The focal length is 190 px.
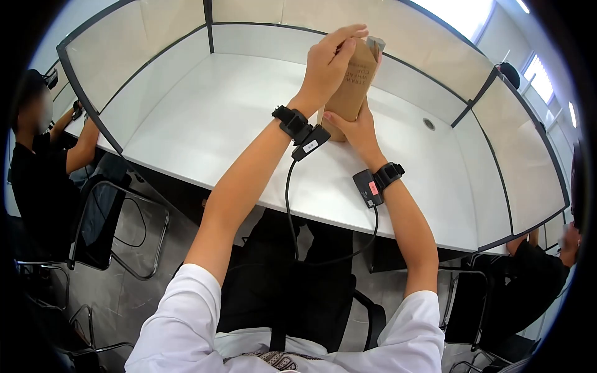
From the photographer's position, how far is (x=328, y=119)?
336mm

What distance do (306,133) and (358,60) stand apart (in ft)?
0.477

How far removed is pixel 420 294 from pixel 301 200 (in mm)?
269

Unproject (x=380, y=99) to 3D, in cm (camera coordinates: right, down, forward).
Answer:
(30.0, -30.0, 57.1)

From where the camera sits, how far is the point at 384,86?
527 millimetres

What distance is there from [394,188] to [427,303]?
0.722ft

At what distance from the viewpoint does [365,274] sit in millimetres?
914

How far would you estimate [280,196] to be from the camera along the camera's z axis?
1.083ft

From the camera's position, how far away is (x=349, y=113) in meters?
0.328

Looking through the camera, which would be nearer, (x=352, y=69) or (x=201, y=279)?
(x=201, y=279)

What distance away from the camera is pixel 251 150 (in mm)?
270

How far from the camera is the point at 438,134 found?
51.2cm

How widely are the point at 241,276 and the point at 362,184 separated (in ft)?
1.146

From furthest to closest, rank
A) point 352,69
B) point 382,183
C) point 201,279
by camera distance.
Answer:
1. point 382,183
2. point 352,69
3. point 201,279

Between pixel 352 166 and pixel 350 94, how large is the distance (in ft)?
0.493

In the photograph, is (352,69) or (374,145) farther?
(374,145)

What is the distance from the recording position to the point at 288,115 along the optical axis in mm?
256

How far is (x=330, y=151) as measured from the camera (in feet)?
1.281

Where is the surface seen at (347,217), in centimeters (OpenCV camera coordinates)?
(9.4, 5.8, 33.4)

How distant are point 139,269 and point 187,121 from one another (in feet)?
3.066

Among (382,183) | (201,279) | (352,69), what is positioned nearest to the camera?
(201,279)

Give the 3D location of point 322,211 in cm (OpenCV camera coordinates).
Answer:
(4.9, 4.8, 33.6)
